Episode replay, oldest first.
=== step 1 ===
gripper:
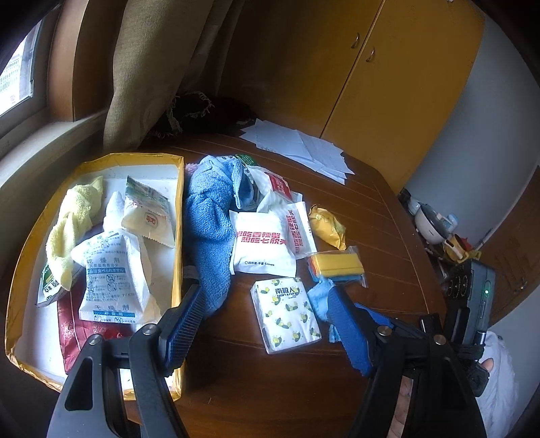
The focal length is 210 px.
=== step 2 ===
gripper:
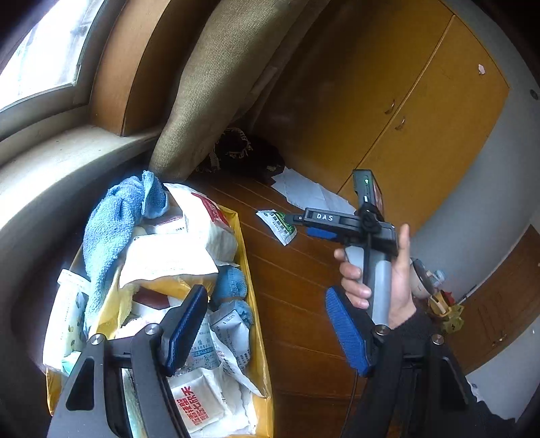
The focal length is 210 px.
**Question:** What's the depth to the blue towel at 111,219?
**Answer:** 15.5 cm

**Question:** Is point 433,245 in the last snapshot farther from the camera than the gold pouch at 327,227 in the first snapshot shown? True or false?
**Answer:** True

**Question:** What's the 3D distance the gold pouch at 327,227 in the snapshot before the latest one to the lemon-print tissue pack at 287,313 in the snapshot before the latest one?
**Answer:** 15.4 cm

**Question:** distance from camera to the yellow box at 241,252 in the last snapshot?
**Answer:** 25.5 cm

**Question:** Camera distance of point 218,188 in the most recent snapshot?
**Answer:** 41.1 cm

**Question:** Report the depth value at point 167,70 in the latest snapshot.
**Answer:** 20.7 cm

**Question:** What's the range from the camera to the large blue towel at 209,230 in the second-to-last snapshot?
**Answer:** 21.7 cm

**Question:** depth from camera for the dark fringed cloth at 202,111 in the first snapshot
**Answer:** 44.0 cm

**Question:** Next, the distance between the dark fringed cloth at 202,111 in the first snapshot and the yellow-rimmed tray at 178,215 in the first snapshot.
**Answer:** 38.8 cm

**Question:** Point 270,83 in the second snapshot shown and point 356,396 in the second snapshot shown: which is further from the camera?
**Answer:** Point 270,83 in the second snapshot shown

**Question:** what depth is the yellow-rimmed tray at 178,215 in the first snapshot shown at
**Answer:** 19.0 cm

